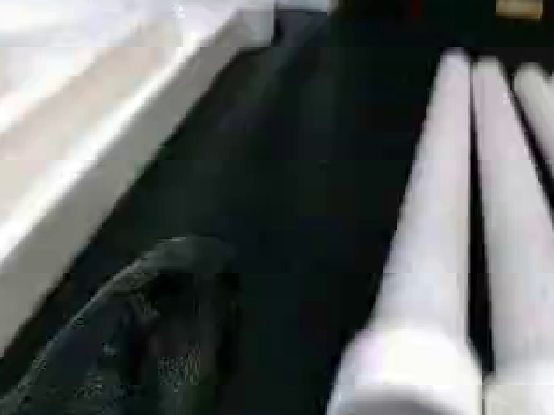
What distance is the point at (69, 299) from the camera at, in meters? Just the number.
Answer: 0.322
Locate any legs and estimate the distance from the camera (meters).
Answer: (498, 236), 0.310 m
